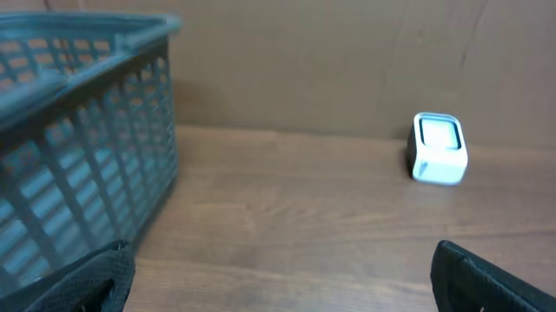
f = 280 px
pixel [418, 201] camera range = 0.504 metres
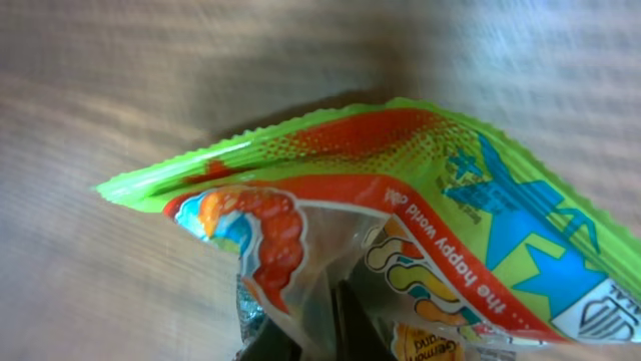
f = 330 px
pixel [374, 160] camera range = 0.095 metres
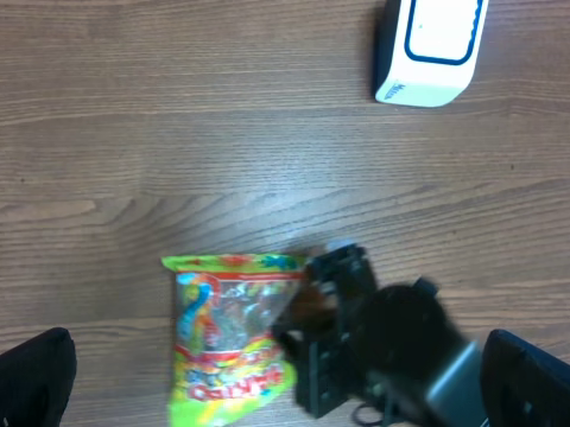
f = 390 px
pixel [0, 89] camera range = 0.384 metres
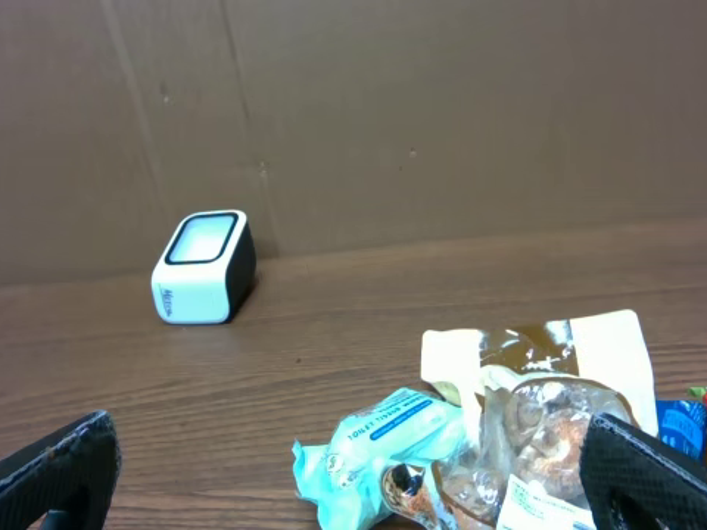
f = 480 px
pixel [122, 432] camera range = 0.384 metres
